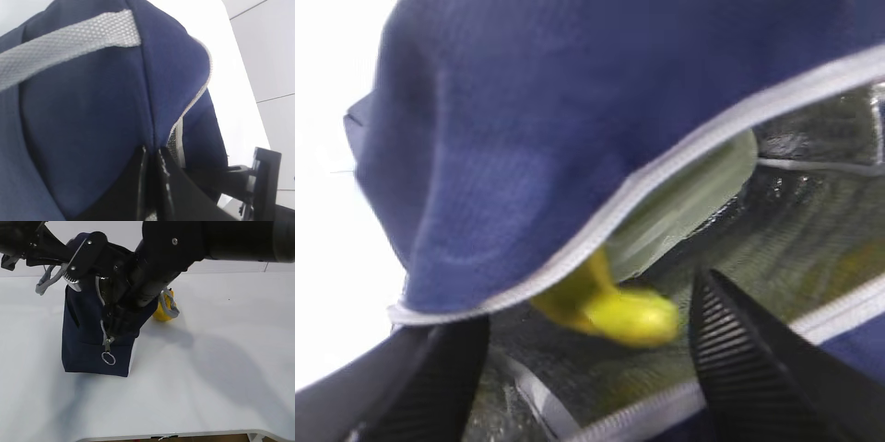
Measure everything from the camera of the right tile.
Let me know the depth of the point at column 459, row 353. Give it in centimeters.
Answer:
about 9.7 cm
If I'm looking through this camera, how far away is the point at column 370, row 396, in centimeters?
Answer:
about 6.7 cm
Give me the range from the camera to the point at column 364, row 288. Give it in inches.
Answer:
about 9.6 in
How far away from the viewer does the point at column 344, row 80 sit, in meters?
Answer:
about 0.257 m
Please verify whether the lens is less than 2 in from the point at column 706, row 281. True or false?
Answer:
false
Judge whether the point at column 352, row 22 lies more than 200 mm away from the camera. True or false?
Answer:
true
